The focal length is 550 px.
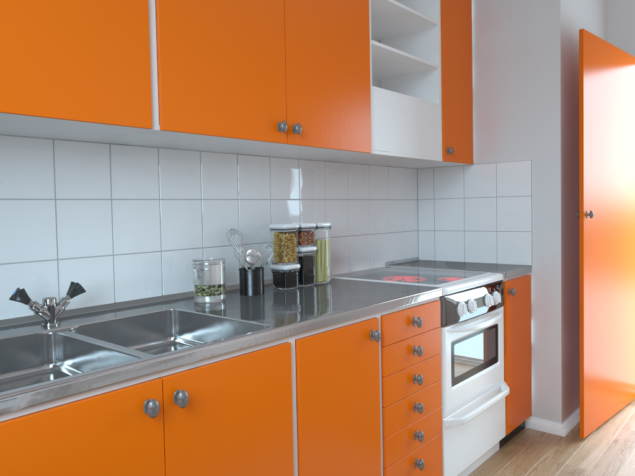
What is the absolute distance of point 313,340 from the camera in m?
1.58

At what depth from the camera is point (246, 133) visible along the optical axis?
1.79m

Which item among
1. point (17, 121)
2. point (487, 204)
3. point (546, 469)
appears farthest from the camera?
point (487, 204)

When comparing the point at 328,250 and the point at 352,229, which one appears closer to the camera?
the point at 328,250

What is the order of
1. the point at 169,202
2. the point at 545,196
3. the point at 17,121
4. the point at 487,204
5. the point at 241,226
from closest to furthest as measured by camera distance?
the point at 17,121 < the point at 169,202 < the point at 241,226 < the point at 545,196 < the point at 487,204

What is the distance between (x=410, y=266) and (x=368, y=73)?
1.11 meters

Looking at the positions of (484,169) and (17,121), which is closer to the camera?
(17,121)

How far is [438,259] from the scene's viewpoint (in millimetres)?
3235

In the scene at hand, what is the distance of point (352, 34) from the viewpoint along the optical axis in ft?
7.27

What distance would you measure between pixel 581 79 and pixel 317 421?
7.00 feet

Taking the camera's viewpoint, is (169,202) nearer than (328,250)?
Yes

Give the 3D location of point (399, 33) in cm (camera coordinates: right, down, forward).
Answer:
(52, -104, 289)

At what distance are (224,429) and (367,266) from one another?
1712 millimetres

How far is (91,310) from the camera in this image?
177cm

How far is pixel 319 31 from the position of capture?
6.76ft

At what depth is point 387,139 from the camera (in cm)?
243

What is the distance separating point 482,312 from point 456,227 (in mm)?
856

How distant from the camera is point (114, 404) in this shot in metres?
1.12

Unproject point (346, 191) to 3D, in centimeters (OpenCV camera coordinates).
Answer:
(23, -21, 279)

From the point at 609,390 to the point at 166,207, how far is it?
2.55 metres

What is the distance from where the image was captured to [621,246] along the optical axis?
10.1 ft

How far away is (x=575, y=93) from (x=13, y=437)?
3.00 m

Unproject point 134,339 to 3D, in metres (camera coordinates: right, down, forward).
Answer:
(-0.52, 0.34, 1.71)
